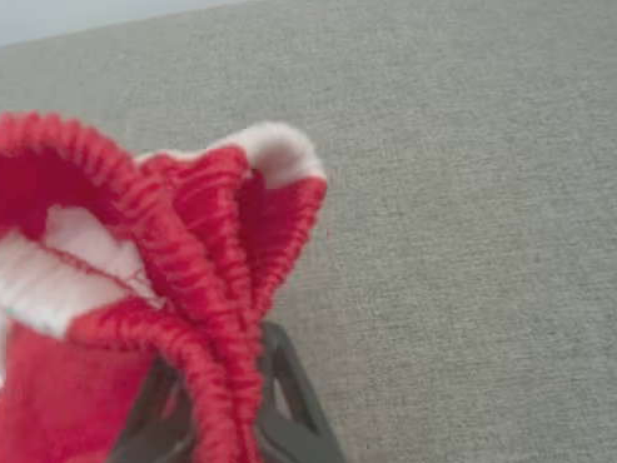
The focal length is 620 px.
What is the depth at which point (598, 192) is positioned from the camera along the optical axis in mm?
233

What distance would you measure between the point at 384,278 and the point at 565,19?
18.4 cm

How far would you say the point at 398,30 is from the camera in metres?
0.321

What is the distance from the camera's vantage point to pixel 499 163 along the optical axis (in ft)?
0.804

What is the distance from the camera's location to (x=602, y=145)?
0.250 meters

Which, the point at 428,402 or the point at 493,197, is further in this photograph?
the point at 493,197

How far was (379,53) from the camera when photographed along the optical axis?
305 mm

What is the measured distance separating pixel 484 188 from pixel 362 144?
0.052 metres

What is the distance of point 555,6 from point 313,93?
0.135 meters

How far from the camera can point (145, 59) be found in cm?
32.4

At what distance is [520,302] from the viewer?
0.201m

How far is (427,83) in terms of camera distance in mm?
283

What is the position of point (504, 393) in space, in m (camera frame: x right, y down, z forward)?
(0.058, 0.047, 0.180)

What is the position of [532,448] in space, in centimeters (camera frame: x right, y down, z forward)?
(6.2, 6.0, 16.8)

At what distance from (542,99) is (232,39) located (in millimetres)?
156

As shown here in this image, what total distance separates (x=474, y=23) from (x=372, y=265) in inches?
6.46

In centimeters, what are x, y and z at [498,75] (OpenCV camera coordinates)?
(8.1, -6.6, 28.5)

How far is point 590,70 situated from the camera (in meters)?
0.286

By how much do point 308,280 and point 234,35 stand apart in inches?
7.07
